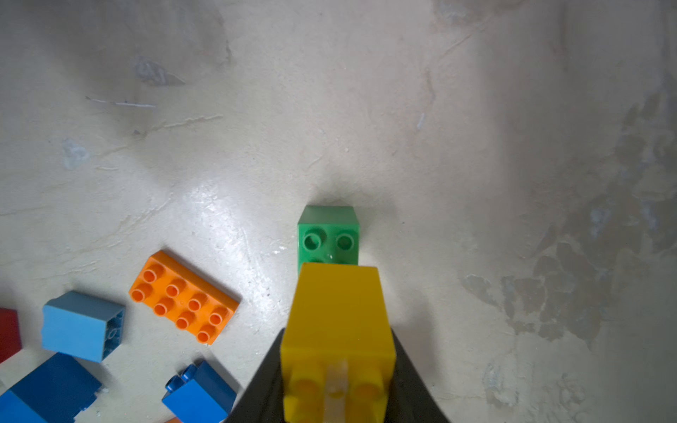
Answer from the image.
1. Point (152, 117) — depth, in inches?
Point (152, 117) sits about 5.7in away.
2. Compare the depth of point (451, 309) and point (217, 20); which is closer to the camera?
Looks like point (217, 20).
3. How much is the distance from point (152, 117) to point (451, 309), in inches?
It comes to 9.2in.
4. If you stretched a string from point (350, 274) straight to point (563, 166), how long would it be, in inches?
approx 6.4in
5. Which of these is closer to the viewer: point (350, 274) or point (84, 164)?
Point (350, 274), I think.
